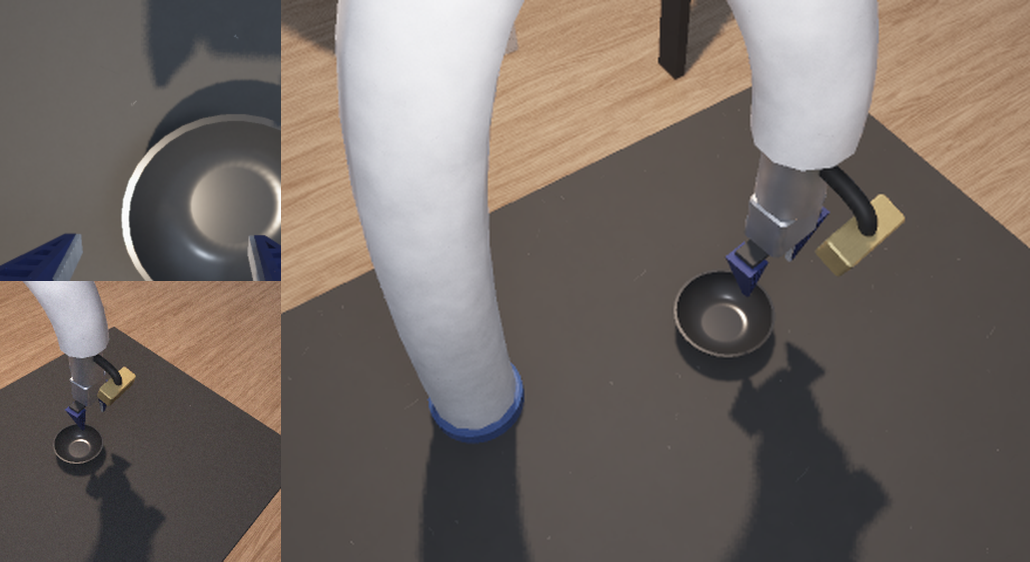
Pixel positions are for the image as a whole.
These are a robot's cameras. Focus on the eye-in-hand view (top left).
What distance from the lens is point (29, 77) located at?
24.5cm

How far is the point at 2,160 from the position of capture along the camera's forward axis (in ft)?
0.846

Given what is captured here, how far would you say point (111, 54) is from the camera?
0.236 m

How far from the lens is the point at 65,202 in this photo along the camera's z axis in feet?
0.846

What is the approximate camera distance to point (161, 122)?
24.0 centimetres

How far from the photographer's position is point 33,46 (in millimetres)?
241

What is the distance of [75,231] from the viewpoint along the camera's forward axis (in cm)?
26.1

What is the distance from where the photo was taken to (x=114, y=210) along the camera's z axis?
10.03 inches

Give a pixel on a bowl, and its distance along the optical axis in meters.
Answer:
(225,204), 0.240 meters
